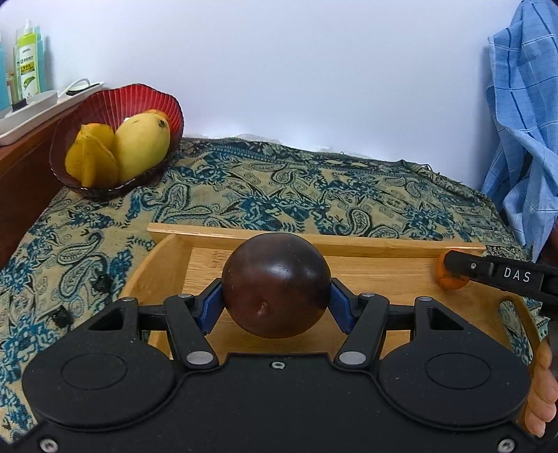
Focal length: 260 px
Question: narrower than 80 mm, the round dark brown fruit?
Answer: Yes.

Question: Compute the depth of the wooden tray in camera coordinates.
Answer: 216 mm.

